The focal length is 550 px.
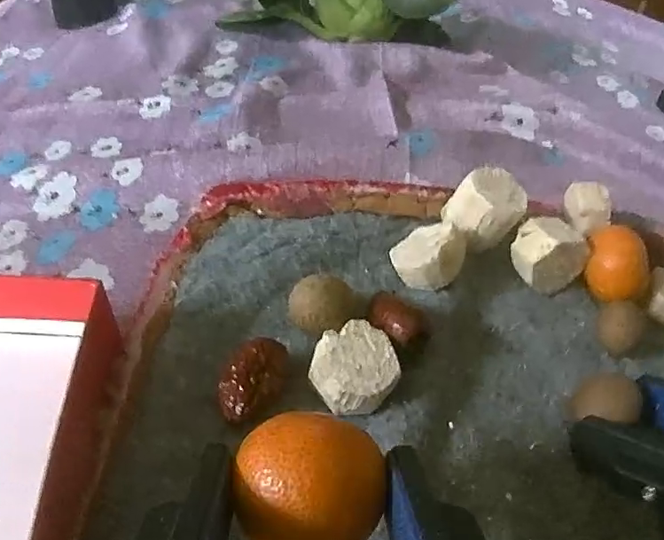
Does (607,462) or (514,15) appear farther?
(514,15)

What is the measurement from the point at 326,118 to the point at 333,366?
0.17 metres

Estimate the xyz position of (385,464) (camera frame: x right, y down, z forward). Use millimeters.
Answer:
(12, 41, 112)

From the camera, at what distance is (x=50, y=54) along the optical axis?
0.36 m

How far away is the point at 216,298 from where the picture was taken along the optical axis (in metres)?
0.20

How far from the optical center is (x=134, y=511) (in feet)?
0.46

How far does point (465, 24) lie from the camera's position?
43.0 cm

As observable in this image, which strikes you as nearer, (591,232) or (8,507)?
(8,507)

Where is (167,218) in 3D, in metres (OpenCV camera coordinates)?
(-0.072, -0.024, 0.233)

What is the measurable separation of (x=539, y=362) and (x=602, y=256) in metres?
0.05

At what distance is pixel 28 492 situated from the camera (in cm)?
13.8

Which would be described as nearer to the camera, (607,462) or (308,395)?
(607,462)

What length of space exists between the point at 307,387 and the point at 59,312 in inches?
3.58

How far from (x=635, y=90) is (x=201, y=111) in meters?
0.35

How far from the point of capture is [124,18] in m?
0.40

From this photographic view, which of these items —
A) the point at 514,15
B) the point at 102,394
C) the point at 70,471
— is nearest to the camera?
the point at 70,471

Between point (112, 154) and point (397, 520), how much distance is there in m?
0.24

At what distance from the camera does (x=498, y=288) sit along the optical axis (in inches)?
8.36

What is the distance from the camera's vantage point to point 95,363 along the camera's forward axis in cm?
15.7

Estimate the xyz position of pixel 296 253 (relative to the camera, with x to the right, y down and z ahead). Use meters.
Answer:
(-0.014, -0.007, 0.212)

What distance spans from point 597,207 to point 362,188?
0.342 ft

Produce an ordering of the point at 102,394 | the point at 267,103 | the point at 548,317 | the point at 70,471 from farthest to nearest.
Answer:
the point at 267,103 → the point at 548,317 → the point at 102,394 → the point at 70,471

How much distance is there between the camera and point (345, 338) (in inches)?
6.68
